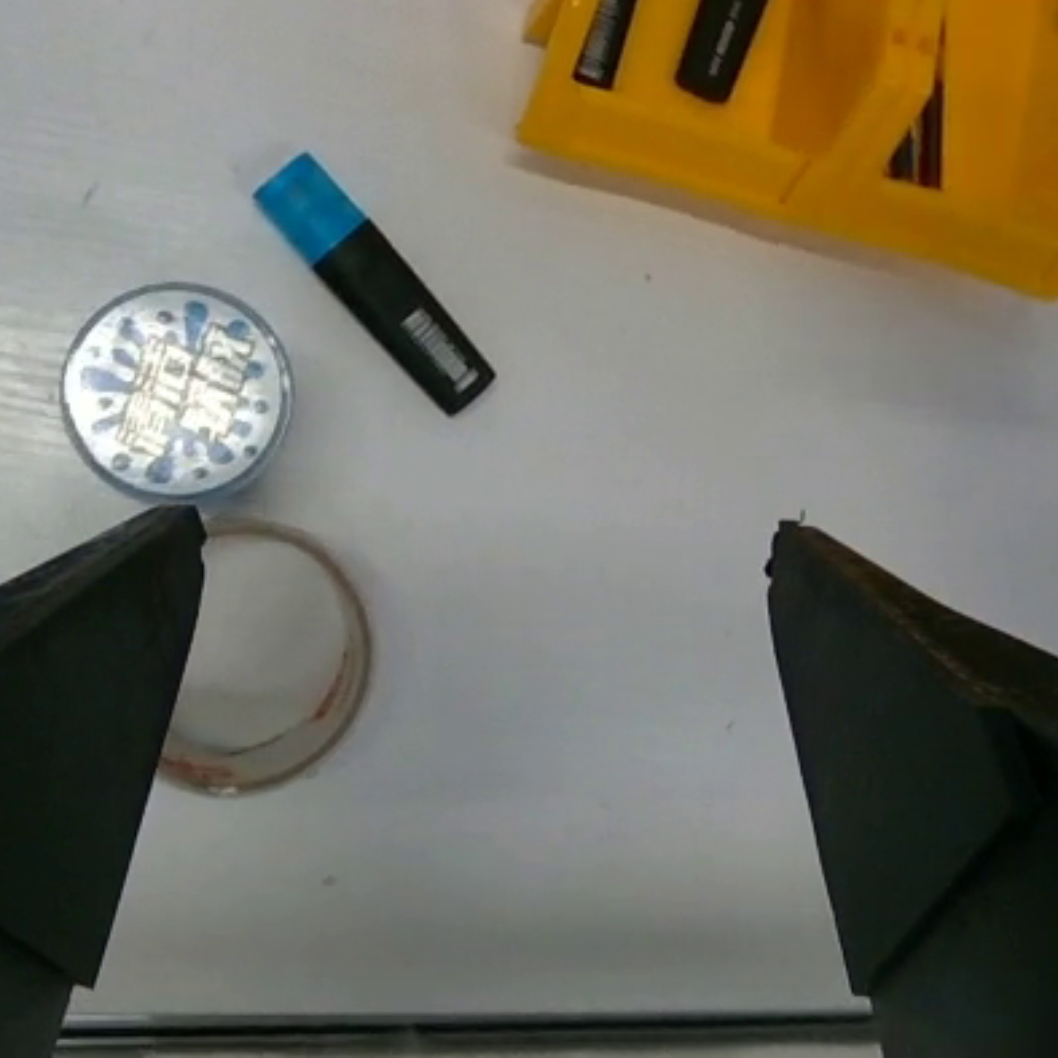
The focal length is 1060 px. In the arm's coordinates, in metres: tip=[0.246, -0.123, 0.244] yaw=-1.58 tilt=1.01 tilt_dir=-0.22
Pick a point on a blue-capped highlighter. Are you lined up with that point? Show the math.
Blue-capped highlighter: pixel (374, 280)
Spot straight below the gripper: (301, 526)
Offset right in the picture ≈ 0.021 m
Offset up in the picture ≈ 0.085 m
Picture right, in the arm's axes = (cos(yaw), sin(yaw)) = (cos(-1.58), sin(-1.58)) = (-0.009, -1.000)
Picture up, in the arm's axes = (-sin(yaw), cos(yaw)) = (1.000, -0.009)
Move = offset right × picture right + offset up × picture up = 0.021 × (-0.009, -1.000) + 0.085 × (1.000, -0.009) = (0.085, -0.022) m
Goal = tip + move = (0.246, -0.123) + (0.085, -0.022) = (0.331, -0.145) m
Distance to move = √(0.085² + (-0.022)²) = 0.088 m
Lined up (within 0.02 m)? 0.088 ≥ 0.02, so no
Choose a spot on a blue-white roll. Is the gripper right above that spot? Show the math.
Blue-white roll: pixel (178, 393)
Spot straight below the gripper: (301, 526)
Offset right in the picture ≈ -0.042 m
Offset up in the picture ≈ 0.038 m
Picture right, in the arm's axes = (cos(yaw), sin(yaw)) = (cos(-1.58), sin(-1.58)) = (-0.009, -1.000)
Picture up, in the arm's axes = (-sin(yaw), cos(yaw)) = (1.000, -0.009)
Move = offset right × picture right + offset up × picture up = -0.042 × (-0.009, -1.000) + 0.038 × (1.000, -0.009) = (0.038, 0.042) m
Goal = tip + move = (0.246, -0.123) + (0.038, 0.042) = (0.284, -0.081) m
Distance to move = √(0.038² + 0.042²) = 0.057 m
Lined up (within 0.02 m)? 0.057 ≥ 0.02, so no
